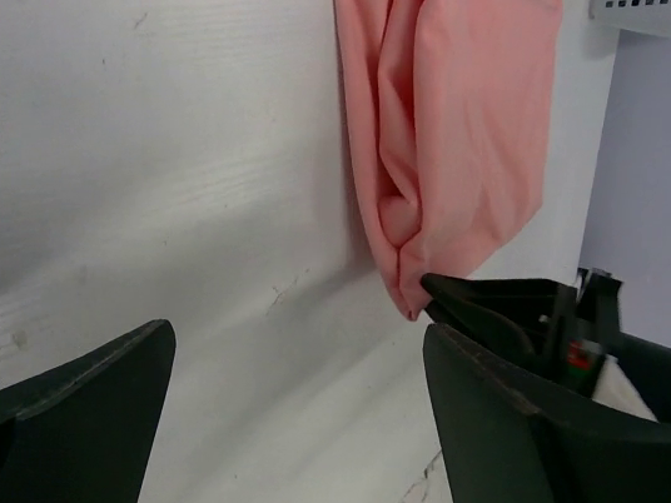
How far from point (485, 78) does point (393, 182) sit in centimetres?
11.0

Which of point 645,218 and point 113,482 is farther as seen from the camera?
point 645,218

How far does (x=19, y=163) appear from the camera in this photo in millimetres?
152

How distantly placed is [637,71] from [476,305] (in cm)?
69.5

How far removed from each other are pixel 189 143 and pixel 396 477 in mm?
375

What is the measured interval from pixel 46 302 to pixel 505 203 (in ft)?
1.06

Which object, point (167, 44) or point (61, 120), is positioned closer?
point (61, 120)

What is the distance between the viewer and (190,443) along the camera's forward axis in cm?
23.6

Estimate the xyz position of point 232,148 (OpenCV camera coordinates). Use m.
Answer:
(-0.046, -0.046, 0.219)

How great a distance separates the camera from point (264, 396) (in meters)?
0.27

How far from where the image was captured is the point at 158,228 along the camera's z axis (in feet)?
0.65

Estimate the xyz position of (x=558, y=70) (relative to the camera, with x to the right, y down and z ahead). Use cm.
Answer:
(24.2, -19.6, 54.5)

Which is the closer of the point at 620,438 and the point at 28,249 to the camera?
the point at 620,438

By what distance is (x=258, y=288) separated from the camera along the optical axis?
0.822ft

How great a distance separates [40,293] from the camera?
16.5 cm

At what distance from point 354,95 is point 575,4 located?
40.5cm

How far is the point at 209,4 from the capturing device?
19.5cm

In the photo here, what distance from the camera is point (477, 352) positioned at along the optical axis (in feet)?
0.37

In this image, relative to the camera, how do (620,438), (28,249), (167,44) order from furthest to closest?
(167,44), (28,249), (620,438)

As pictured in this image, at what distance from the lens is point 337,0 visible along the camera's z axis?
25.0 centimetres

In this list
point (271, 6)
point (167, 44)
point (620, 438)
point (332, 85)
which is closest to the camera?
point (620, 438)

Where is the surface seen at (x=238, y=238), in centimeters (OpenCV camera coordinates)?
(-4.6, -0.6, 23.3)

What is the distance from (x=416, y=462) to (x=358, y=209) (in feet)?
0.98
